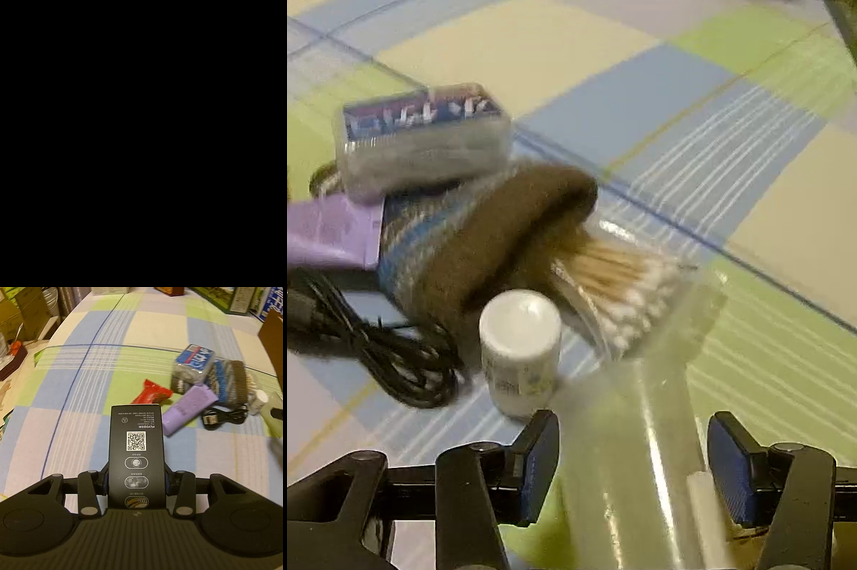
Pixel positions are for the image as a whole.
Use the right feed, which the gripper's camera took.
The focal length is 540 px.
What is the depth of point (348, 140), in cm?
20.9
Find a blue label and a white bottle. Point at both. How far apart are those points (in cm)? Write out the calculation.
Blue label: pixel (423, 111), depth ≈ 23.1 cm
White bottle: pixel (518, 351), depth ≈ 16.4 cm
Gap across the image ≈ 12.2 cm
Depth gap = 23.1 − 16.4 = 6.7 cm
Distance = √(gap across the image² + depth gap²) = √(12.2² + 6.7²) = 13.9 cm
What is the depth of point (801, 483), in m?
0.08
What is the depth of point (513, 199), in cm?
20.5
